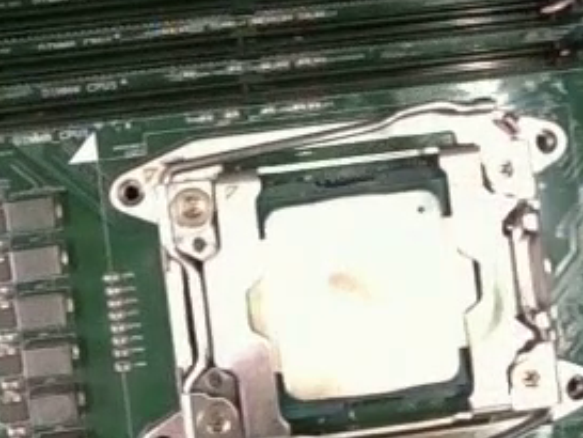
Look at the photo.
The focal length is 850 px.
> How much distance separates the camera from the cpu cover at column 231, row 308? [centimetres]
18.1
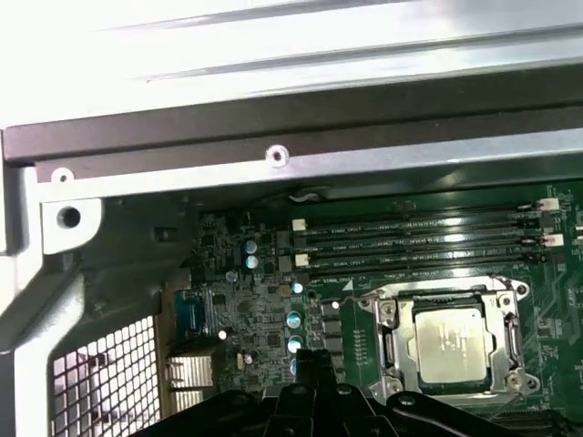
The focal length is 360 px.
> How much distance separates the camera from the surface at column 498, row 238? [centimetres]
21.6
